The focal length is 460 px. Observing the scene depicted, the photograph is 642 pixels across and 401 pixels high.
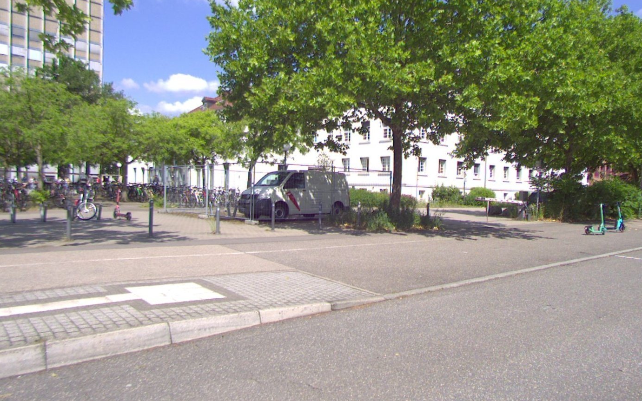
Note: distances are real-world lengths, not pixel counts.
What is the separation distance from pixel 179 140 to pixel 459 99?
68.2 ft

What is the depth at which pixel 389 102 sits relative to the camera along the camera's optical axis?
16222mm

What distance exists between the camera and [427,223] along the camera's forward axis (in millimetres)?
16261

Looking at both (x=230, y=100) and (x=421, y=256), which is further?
(x=230, y=100)

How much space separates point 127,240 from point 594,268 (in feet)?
31.8

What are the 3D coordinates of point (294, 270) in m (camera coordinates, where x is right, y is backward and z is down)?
(-0.44, -7.52, 1.10)

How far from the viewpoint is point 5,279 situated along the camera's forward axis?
5708mm

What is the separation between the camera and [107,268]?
6585 mm

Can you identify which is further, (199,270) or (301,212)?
(301,212)

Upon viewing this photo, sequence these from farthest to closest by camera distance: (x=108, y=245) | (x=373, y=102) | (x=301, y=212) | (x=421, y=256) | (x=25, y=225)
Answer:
1. (x=301, y=212)
2. (x=373, y=102)
3. (x=25, y=225)
4. (x=421, y=256)
5. (x=108, y=245)

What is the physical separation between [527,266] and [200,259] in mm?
6267

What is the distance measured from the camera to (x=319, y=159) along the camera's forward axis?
43.5m

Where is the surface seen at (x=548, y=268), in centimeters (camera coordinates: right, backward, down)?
(454, -921, 131)

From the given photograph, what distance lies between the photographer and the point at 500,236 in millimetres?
14429

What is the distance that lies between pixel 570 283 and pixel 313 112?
28.3 ft

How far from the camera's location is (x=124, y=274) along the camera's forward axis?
632 centimetres

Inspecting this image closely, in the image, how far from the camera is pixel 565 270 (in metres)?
9.15

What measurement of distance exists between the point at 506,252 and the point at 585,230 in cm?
972

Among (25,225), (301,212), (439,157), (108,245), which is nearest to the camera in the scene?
(108,245)

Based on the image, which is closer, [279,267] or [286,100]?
[279,267]

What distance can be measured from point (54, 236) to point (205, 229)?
365cm

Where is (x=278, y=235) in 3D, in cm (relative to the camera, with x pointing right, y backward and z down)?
(-109, -1195, 87)

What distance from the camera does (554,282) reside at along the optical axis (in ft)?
25.8
